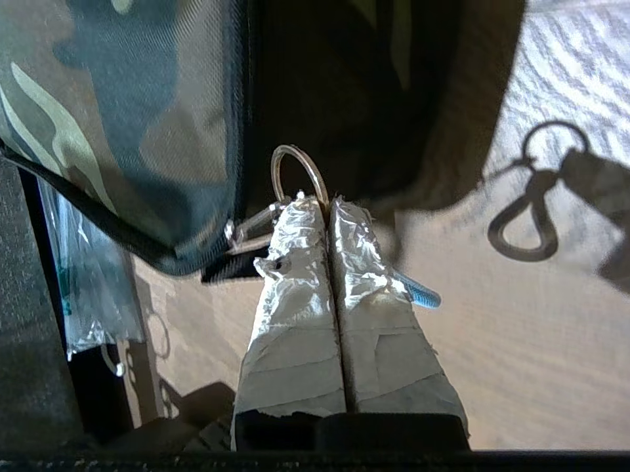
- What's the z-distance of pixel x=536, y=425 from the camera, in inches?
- About 11.1 inches from the camera.
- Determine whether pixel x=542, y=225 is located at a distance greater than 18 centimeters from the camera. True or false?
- True
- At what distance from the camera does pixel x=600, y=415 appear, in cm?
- Roughly 25.5 centimeters.
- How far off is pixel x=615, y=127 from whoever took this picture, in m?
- The depth is 0.213 meters.
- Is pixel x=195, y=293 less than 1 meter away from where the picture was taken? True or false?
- True
